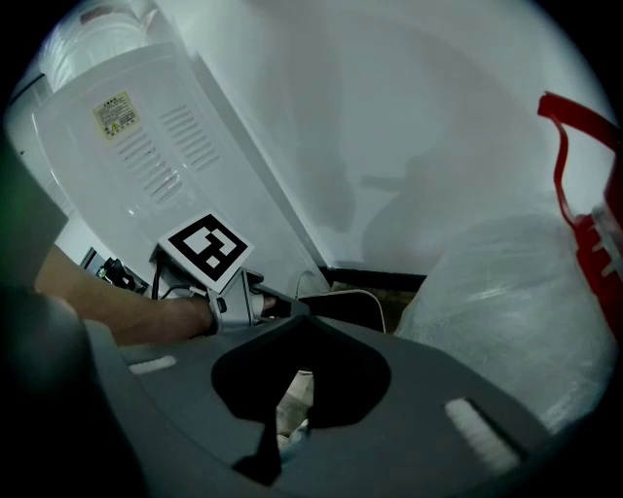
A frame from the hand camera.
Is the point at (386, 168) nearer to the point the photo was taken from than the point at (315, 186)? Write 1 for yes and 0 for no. 1
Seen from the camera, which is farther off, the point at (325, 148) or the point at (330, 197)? the point at (330, 197)
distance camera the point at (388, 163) 7.5 inches
